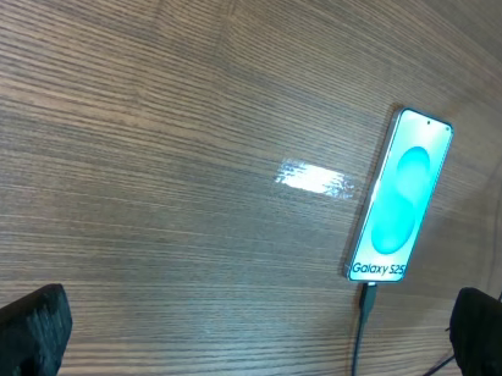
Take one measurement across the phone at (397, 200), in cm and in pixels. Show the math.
Real size ≈ 14.4 cm
Endpoints: (371, 281), (427, 114)
Apparent size = sqrt((427 - 371)^2 + (281 - 114)^2) = 176 px
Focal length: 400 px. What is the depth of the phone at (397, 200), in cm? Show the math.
Distance from the camera = focal length * real size / apparent size = 400 * 14.4 / 176 = 32.7 cm
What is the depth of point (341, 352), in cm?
34.7
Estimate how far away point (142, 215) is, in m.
0.225
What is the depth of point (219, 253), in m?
0.257
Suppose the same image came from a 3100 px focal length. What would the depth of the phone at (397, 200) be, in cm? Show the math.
Distance from the camera = focal length * real size / apparent size = 3100 * 14.4 / 176 = 253.6 cm
